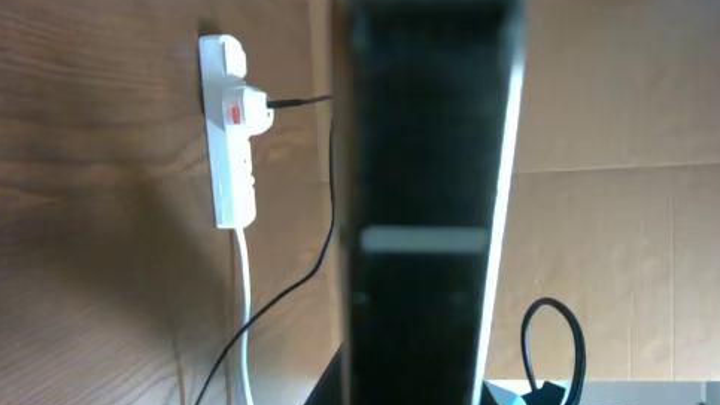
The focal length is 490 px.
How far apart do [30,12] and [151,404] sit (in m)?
0.310

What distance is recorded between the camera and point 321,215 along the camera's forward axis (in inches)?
38.52

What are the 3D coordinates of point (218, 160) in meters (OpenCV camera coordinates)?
(-0.151, -0.047, 0.538)

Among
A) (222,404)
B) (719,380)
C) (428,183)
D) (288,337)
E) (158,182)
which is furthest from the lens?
(719,380)

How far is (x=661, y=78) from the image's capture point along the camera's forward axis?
81.5 cm

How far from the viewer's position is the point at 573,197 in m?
0.875

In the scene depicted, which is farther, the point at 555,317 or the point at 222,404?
the point at 555,317

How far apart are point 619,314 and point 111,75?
0.904 meters

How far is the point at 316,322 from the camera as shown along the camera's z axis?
0.919m

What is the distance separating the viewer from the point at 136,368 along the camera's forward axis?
41.1 centimetres

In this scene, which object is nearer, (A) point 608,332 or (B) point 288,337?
(B) point 288,337

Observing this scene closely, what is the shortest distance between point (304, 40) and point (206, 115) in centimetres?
44.8

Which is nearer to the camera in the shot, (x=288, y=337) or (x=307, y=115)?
(x=288, y=337)

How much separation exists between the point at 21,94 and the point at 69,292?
0.130 metres

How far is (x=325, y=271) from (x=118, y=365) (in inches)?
24.23

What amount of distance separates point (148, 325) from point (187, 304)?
62 millimetres

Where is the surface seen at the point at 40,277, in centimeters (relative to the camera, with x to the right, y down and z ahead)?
(-19.7, 4.6, 32.1)

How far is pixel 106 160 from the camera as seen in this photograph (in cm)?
38.0

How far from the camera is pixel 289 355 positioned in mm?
774

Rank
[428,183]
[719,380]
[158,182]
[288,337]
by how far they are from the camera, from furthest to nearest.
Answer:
[719,380], [288,337], [158,182], [428,183]

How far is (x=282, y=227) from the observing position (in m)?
0.758

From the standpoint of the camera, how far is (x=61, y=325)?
0.336 meters

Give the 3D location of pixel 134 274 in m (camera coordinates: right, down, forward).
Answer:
(-0.180, 0.058, 0.410)
